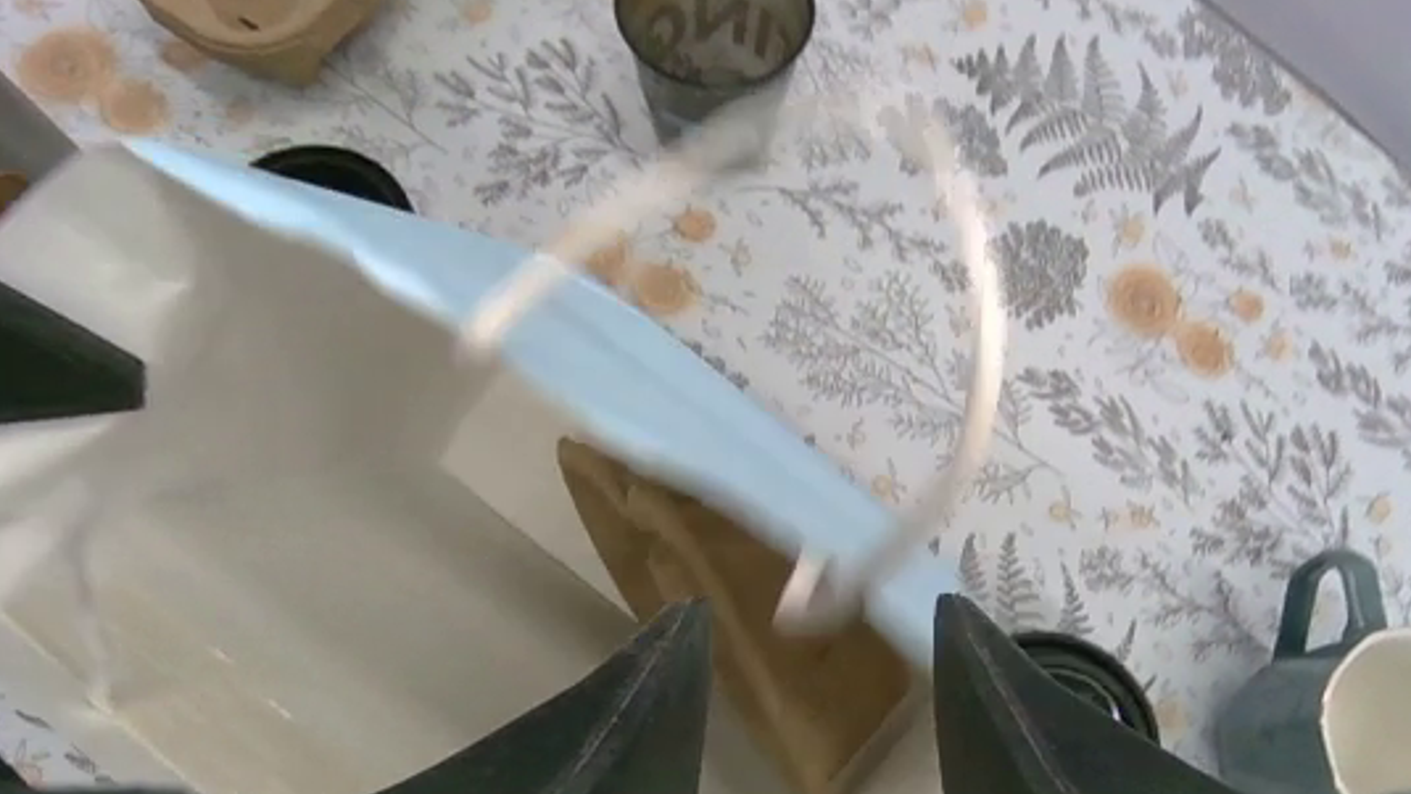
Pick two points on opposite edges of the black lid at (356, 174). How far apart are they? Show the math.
Actual span ≈ 6.0 cm
Edges: (274, 151), (401, 187)
Span in pixels = √((401 − 274)² + (187 − 151)²) = 132 px
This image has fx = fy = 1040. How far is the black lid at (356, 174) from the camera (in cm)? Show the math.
Depth = focal length × actual span ÷ span in pixels = 1040 × 6.0 ÷ 132 = 47.3 cm
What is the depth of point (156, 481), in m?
0.262
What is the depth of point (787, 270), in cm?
53.1
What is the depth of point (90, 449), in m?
0.238
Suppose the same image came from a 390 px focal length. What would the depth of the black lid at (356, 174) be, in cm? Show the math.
Depth = focal length × actual span ÷ span in pixels = 390 × 6.0 ÷ 132 = 17.7 cm
